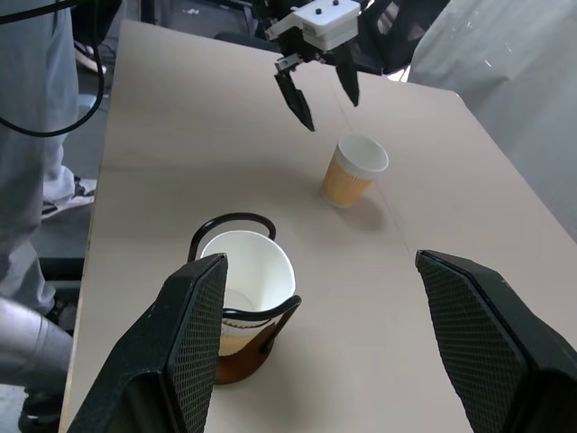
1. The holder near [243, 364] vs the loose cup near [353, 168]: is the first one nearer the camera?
Yep
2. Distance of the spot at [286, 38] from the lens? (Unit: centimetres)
The spot at [286, 38] appears at a camera distance of 33.4 cm.
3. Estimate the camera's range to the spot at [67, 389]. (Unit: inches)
Seen from the camera, the spot at [67, 389] lies at a depth of 10.6 in.
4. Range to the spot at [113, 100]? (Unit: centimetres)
From the viewpoint of this photo, the spot at [113, 100] is 47.2 cm away.
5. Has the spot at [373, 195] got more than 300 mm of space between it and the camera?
Yep
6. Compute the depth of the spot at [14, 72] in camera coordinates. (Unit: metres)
The spot at [14, 72] lies at roughly 0.472 m from the camera.
